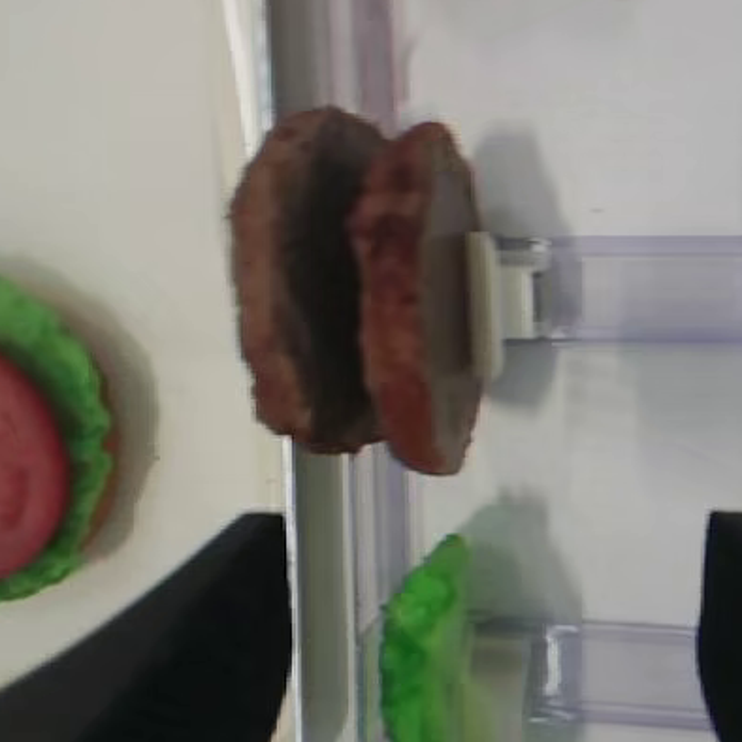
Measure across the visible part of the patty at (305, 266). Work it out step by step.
Real size ≈ 8.1 cm
Edges: (302, 445), (309, 111)
Size in pixels = √((309 − 302)² + (445 − 111)²) = 334 px
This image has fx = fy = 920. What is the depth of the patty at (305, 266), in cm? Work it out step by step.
Distance from the camera = focal length × real size ÷ size in pixels = 920 × 8.1 ÷ 334 = 22.3 cm
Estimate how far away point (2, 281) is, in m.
0.289
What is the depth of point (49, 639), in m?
0.329
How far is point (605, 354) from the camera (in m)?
0.288
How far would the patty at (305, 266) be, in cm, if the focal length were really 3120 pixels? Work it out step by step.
Distance from the camera = focal length × real size ÷ size in pixels = 3120 × 8.1 ÷ 334 = 75.7 cm
